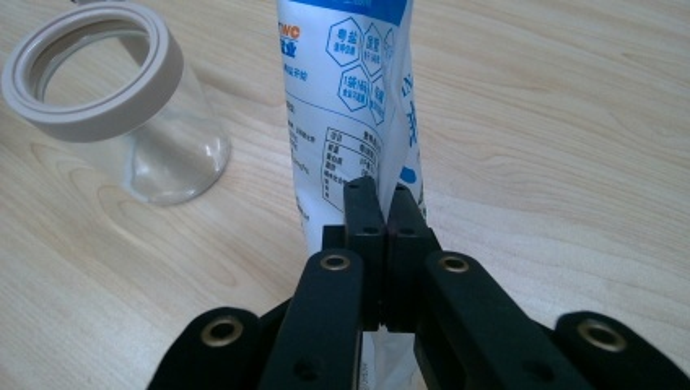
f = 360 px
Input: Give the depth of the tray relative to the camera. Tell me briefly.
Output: I can't see the tray here.
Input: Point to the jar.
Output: x=114, y=104
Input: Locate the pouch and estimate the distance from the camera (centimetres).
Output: x=350, y=122, 11.2 centimetres
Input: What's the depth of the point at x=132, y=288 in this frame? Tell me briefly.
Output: I'd estimate 21.2 centimetres.
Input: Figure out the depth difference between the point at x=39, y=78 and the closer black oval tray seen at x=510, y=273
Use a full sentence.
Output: I'd need a view that shows the black oval tray, and this one doesn't.
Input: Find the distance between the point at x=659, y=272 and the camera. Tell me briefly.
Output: Roughly 19.9 centimetres from the viewpoint.
